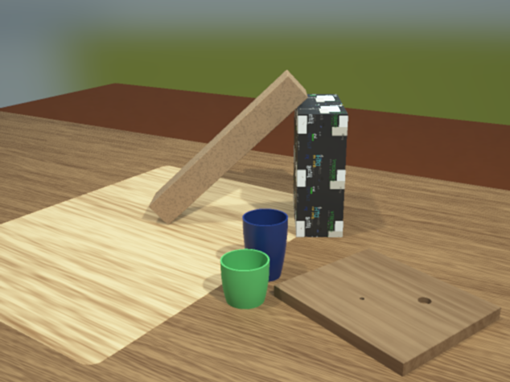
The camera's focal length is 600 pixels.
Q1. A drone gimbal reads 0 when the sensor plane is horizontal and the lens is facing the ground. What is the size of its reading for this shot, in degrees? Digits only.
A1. 70

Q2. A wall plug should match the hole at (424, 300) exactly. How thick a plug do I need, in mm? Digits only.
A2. 12

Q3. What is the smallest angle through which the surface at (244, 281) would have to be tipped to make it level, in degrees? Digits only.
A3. 88

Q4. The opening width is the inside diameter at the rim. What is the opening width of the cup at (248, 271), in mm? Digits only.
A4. 43

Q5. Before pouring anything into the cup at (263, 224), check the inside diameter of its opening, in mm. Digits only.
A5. 43

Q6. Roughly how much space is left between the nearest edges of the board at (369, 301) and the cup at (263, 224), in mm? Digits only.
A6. 22

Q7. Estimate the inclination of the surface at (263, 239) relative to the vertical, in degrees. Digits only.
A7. 3

